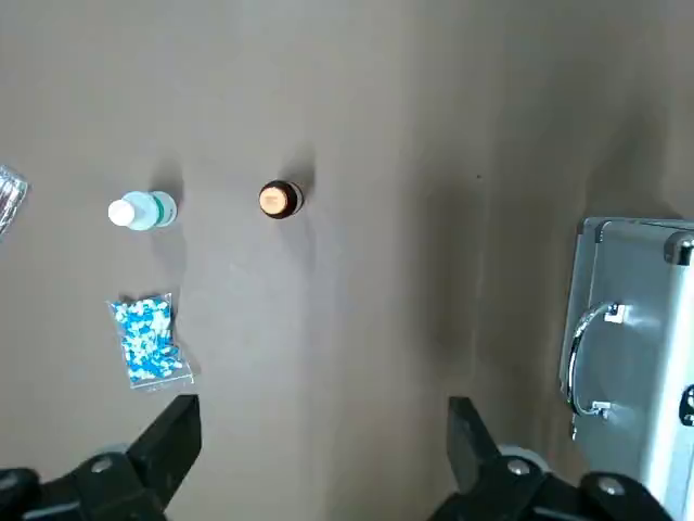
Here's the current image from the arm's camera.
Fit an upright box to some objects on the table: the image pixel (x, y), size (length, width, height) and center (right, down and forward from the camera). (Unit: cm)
- brown glass bottle: [279, 199]; [4.3, 3.8, 9.5]; [-7.4, -7.4, 50.9] cm
- white plastic bottle: [138, 211]; [4.4, 3.6, 9.9]; [-24.3, -6.2, 51.2] cm

